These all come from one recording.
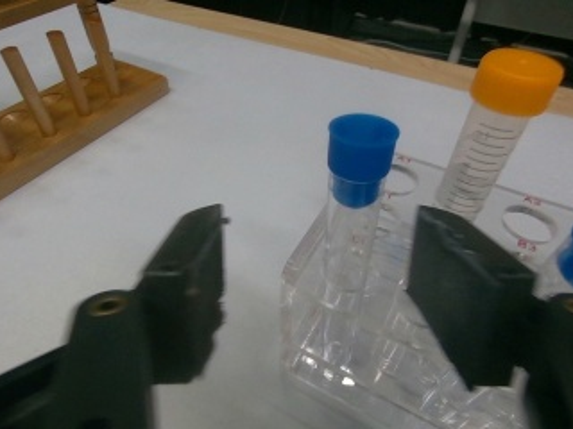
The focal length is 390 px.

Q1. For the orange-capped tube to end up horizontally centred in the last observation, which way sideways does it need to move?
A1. left

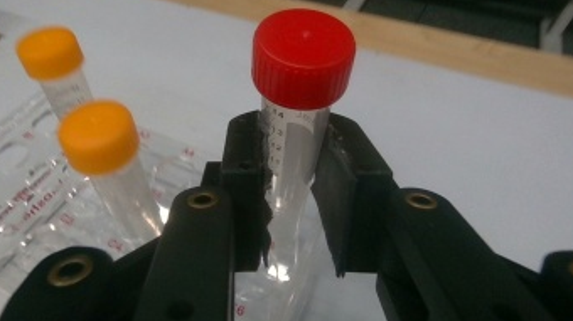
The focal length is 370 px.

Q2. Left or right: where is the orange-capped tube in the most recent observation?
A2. left

